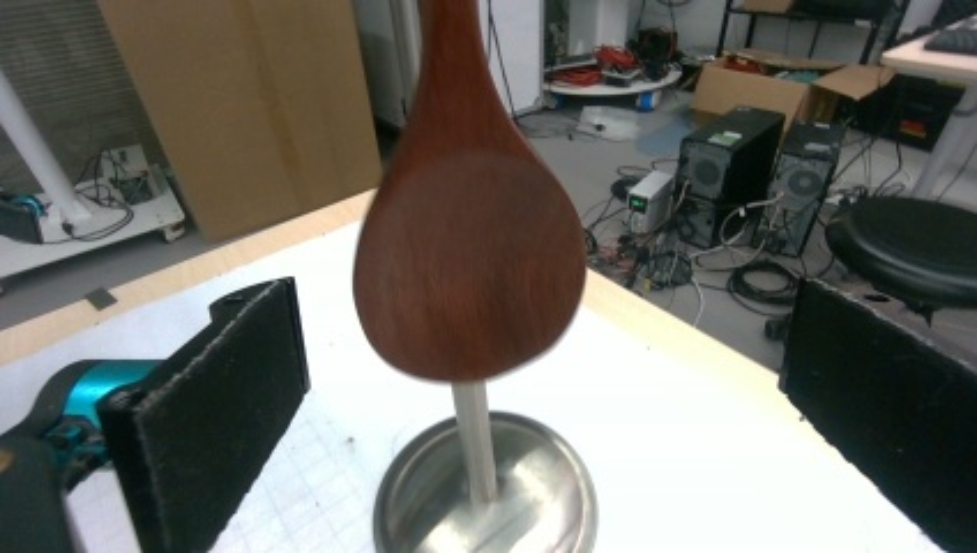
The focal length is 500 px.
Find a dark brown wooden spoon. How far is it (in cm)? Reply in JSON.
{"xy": [468, 254], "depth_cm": 15.0}
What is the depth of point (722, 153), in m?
1.528
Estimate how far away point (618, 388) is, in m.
0.408
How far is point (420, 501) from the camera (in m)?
0.336
